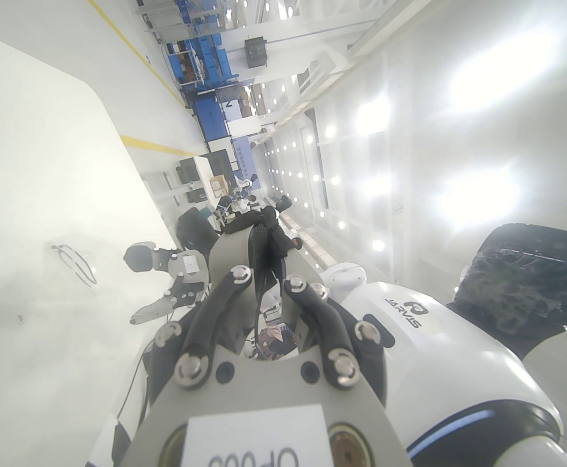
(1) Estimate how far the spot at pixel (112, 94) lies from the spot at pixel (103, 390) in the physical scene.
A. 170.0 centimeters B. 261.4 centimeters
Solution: B. 261.4 centimeters
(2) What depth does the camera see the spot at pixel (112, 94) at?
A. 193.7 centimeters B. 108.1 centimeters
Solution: A. 193.7 centimeters
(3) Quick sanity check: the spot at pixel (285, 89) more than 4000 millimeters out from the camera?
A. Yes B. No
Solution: A. Yes
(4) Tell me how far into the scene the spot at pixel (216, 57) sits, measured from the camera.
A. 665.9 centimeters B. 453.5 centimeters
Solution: B. 453.5 centimeters
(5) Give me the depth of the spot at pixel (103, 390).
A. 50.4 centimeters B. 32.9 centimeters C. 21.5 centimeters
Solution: B. 32.9 centimeters
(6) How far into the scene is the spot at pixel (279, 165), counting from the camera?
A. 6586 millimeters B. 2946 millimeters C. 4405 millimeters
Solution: A. 6586 millimeters
